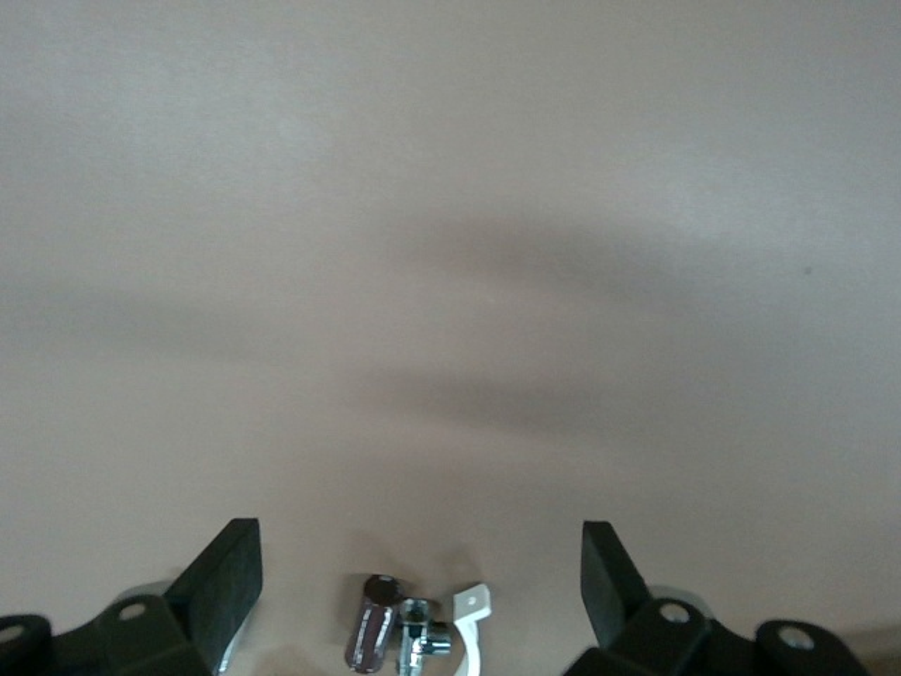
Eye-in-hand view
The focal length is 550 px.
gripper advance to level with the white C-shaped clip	20.6 cm
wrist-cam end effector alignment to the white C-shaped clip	2.3 cm right, 13.8 cm down
